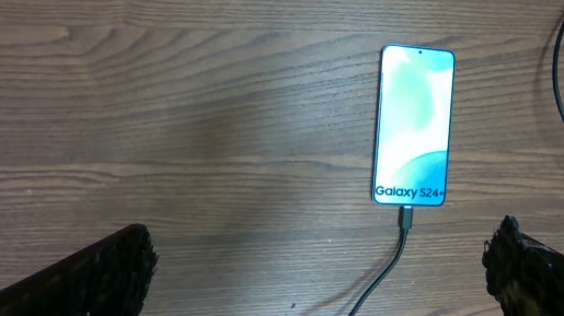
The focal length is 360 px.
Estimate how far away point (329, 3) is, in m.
0.35
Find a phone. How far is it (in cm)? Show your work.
Location: (417, 68)
Edges: (408, 204), (419, 47)
Size in pixels = √((419 − 408)² + (204 − 47)²) = 157 px
Real size ≈ 15.6 cm
Distance from the camera = focal length × real size / size in pixels = 360 × 15.6 / 157 = 35.8 cm
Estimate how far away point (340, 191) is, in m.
0.35
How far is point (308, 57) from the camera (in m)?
0.34
